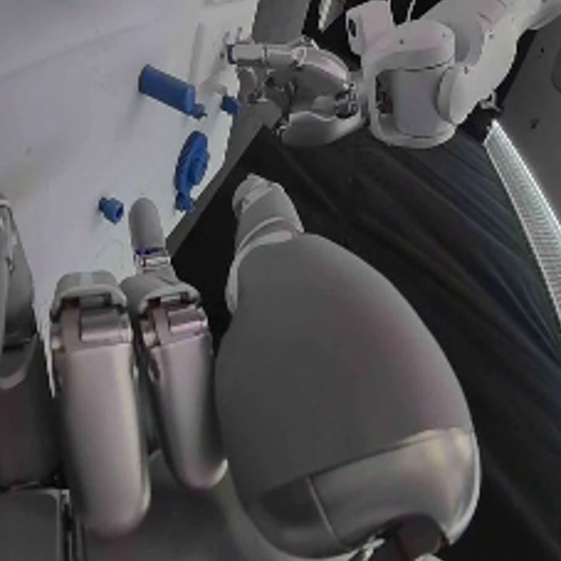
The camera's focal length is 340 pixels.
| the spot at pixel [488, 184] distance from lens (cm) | 241 |
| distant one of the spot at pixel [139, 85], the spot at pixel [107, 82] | spot at pixel [139, 85] |
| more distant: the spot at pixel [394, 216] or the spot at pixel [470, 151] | spot at pixel [470, 151] |
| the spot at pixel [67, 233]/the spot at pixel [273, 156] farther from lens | spot at pixel [273, 156] |
